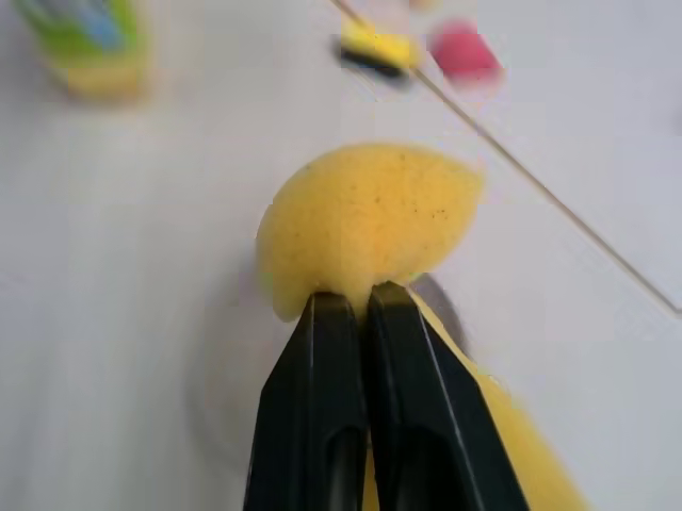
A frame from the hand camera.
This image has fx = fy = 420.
Q1. At what distance from the camera does the yellow sponge located at (361, 228) appear?
[1] 9.0 cm [2] 19.2 cm
A1. [1]

Q2. Is the spot at pixel (281, 212) in excess of 6 cm from the lens?
[1] Yes [2] No
A2. [1]

Q3. Tell me the distance from the viewpoint to the spot at pixel (434, 331).
[1] 4.6 cm [2] 7.3 cm
A3. [2]

Q4. Estimate the true distance between the yellow sponge located at (361, 228) and the spot at pixel (434, 331).
[1] 2.8 cm [2] 5.9 cm
A4. [1]

Q5. Depth of the spot at pixel (386, 258) from the viewer?
[1] 9.3 cm [2] 5.3 cm [3] 16.2 cm
A5. [1]

Q6. Camera distance of the spot at pixel (306, 310)?
[1] 8.0 cm [2] 5.0 cm
A6. [1]

Q7. Is the spot at pixel (449, 363) further away from the camera than the spot at pixel (337, 176)?
[1] No [2] Yes
A7. [1]

Q8. Where along the depth axis is the spot at pixel (418, 205), counting from the camera?
[1] 9.8 cm [2] 2.1 cm [3] 4.5 cm
A8. [1]

